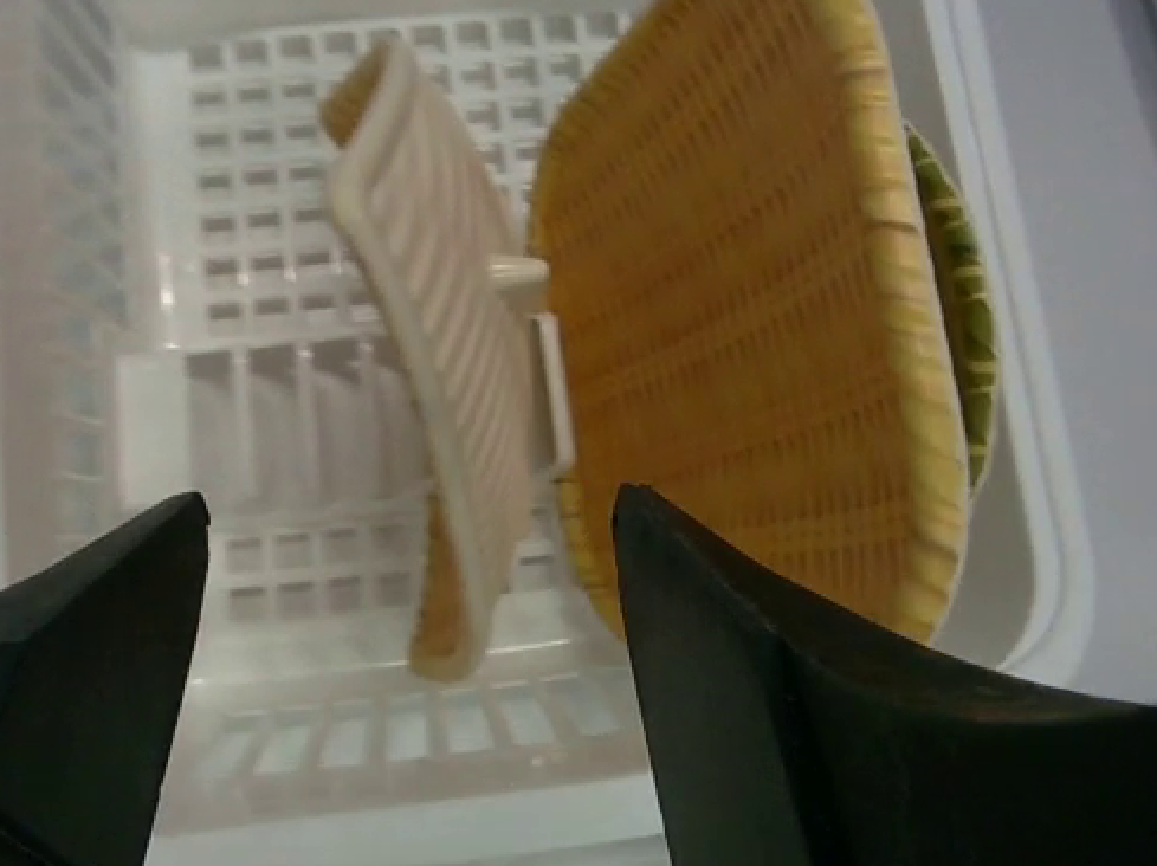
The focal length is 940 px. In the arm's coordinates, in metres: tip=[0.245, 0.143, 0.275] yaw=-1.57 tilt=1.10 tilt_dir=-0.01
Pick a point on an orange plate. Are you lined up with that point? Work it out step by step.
Orange plate: pixel (746, 341)
Where the gripper would land if lowered straight down: (430, 568)
Gap right in the picture ≈ 0.092 m
Gap up in the picture ≈ 0.057 m
Picture right, in the arm's axes = (cos(yaw), sin(yaw)) = (cos(-1.57), sin(-1.57)) = (0.001, -1.000)
Picture up, in the arm's axes = (-sin(yaw), cos(yaw)) = (1.000, 0.001)
Move = gap right × picture right + gap up × picture up = 0.092 × (0.001, -1.000) + 0.057 × (1.000, 0.001) = (0.057, -0.092) m
Goal = tip + move = (0.245, 0.143) + (0.057, -0.092) = (0.302, 0.051) m
Distance to move = √(0.057² + (-0.092)²) = 0.108 m
Lined up (within 0.02 m)? 0.108 ≥ 0.02, so no
